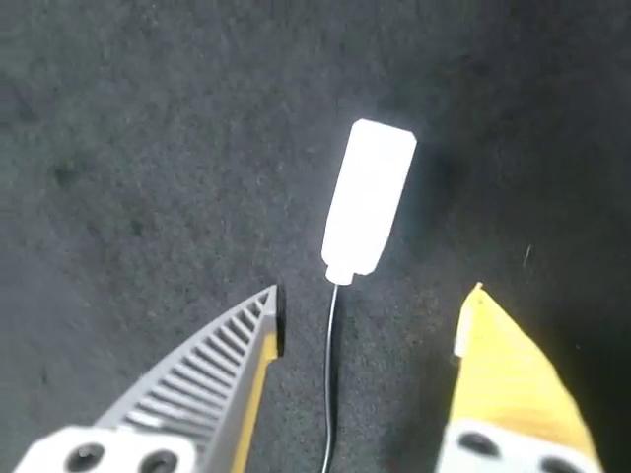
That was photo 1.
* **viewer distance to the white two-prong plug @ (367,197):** 14.2 cm
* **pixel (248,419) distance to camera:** 9.8 cm
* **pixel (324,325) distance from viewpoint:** 18.0 cm
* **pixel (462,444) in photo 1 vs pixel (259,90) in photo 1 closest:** pixel (462,444) in photo 1
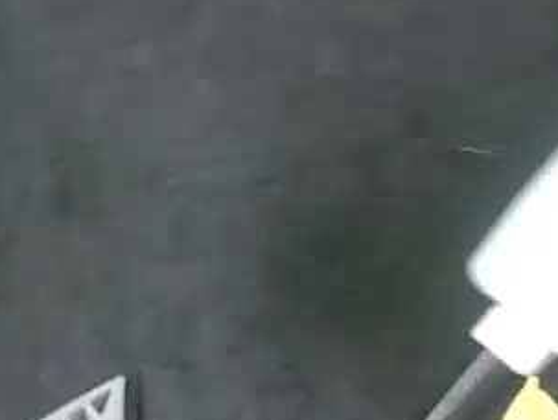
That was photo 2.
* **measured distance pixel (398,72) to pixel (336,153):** 1.9 cm
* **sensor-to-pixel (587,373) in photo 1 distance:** 16.7 cm
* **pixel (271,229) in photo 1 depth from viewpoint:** 17.9 cm
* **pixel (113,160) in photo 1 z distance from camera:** 18.6 cm
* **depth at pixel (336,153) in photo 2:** 16.7 cm
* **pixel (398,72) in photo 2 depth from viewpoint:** 16.7 cm
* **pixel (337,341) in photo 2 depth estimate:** 16.5 cm
